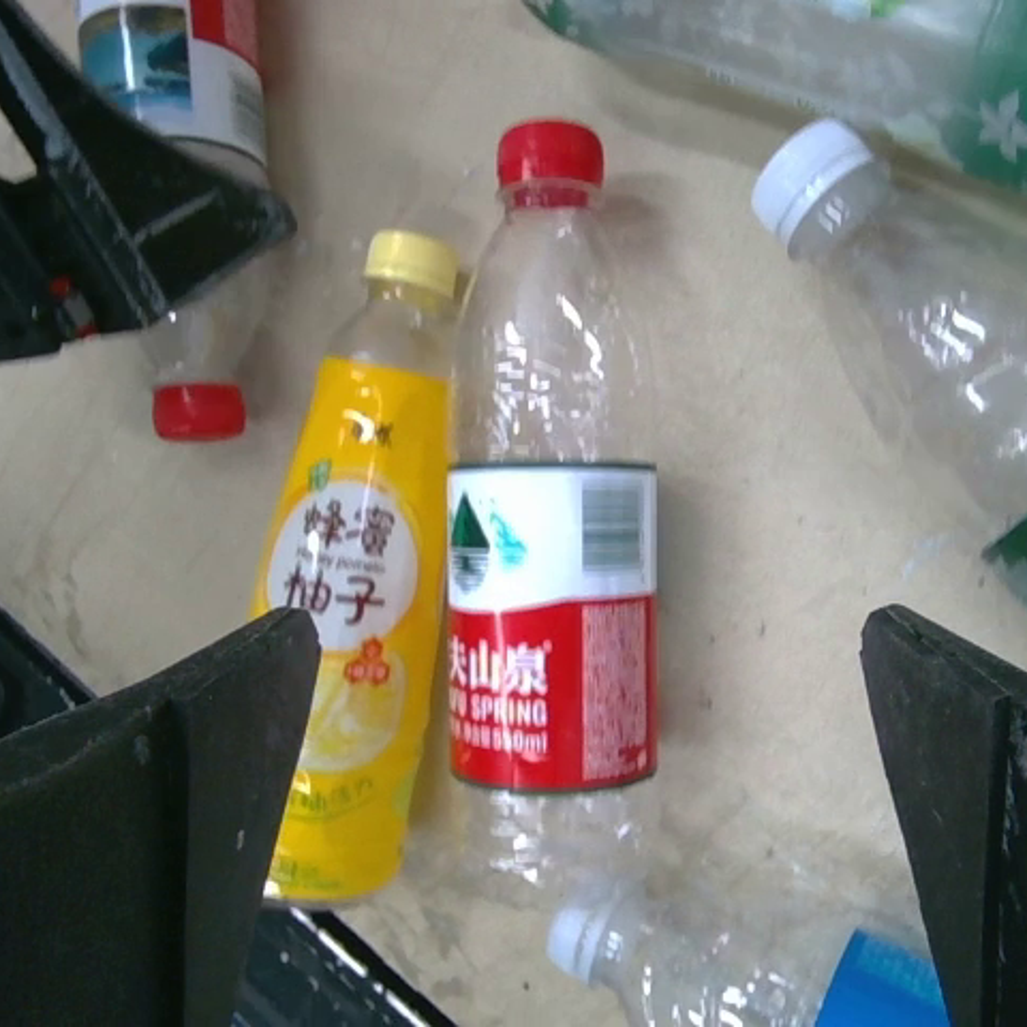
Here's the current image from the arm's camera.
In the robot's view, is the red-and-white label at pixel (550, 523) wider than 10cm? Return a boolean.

false

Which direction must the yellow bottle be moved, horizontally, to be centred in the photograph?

right

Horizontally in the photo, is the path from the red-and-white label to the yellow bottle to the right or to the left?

left

